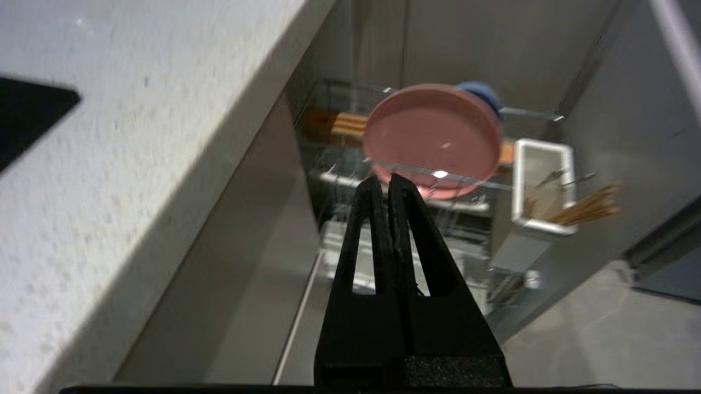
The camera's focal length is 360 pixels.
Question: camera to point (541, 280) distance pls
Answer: Around 25.2 inches.

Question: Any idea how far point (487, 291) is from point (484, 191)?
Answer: I get 12.9 inches.

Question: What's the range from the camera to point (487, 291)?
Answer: Looks like 31.6 inches.

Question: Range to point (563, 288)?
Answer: Roughly 22.4 inches.

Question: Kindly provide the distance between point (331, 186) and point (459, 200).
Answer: Close to 9.0 inches.

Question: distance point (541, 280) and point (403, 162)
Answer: Approximately 13.2 inches.

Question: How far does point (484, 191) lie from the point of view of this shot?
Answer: Maybe 22.8 inches.

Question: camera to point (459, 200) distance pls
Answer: About 23.7 inches.

